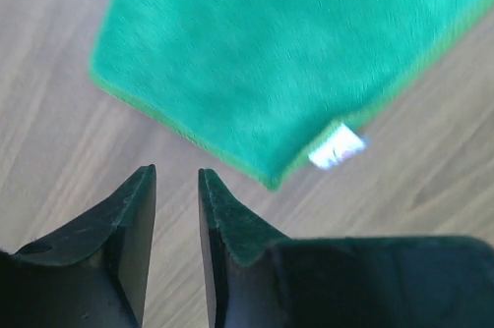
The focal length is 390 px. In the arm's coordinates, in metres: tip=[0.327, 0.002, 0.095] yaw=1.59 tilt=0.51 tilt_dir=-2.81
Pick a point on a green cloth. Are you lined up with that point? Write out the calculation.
Green cloth: pixel (274, 14)
Going straight down, the gripper lands at: (203, 107)
Gap right in the picture ≈ 0.035 m
Gap up in the picture ≈ 0.052 m
Picture right, in the arm's axes = (cos(yaw), sin(yaw)) = (cos(1.59), sin(1.59)) = (-0.019, 1.000)
Picture up, in the arm's axes = (-sin(yaw), cos(yaw)) = (-1.000, -0.019)
Move = gap right × picture right + gap up × picture up = 0.035 × (-0.019, 1.000) + 0.052 × (-1.000, -0.019) = (-0.053, 0.034) m
Goal = tip + move = (0.327, 0.002) + (-0.053, 0.034) = (0.274, 0.036) m
Length of the move = √((-0.053)² + 0.034²) = 0.063 m
Lined up (within 0.02 m)? 0.063 ≥ 0.02, so no
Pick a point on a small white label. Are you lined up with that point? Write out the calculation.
Small white label: pixel (343, 143)
Going straight down, the gripper lands at: (203, 107)
Gap right in the picture ≈ 0.079 m
Gap up in the picture ≈ -0.018 m
Picture right, in the arm's axes = (cos(yaw), sin(yaw)) = (cos(1.59), sin(1.59)) = (-0.019, 1.000)
Picture up, in the arm's axes = (-sin(yaw), cos(yaw)) = (-1.000, -0.019)
Move = gap right × picture right + gap up × picture up = 0.079 × (-0.019, 1.000) + (-0.018) × (-1.000, -0.019) = (0.016, 0.079) m
Goal = tip + move = (0.327, 0.002) + (0.016, 0.079) = (0.343, 0.081) m
Length of the move = √(0.016² + 0.079²) = 0.081 m
Lined up (within 0.02 m)? 0.081 ≥ 0.02, so no
